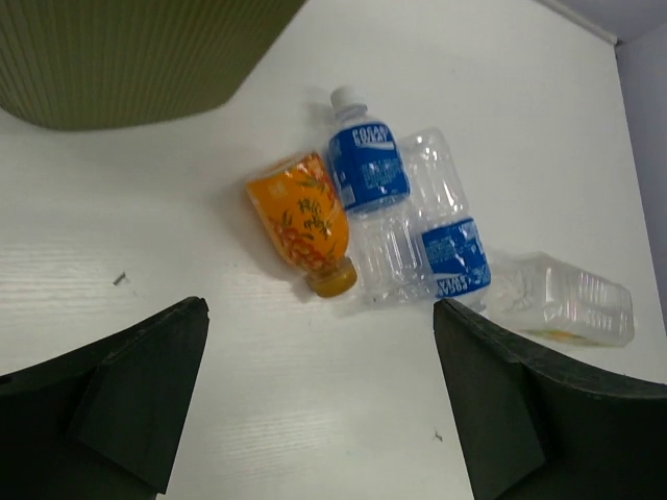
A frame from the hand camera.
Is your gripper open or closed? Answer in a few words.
It is open.
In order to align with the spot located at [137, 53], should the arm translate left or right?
left
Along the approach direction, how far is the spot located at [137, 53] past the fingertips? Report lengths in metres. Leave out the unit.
0.154
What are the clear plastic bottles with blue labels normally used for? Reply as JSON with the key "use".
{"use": "holding drinks"}
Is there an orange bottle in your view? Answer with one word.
Yes
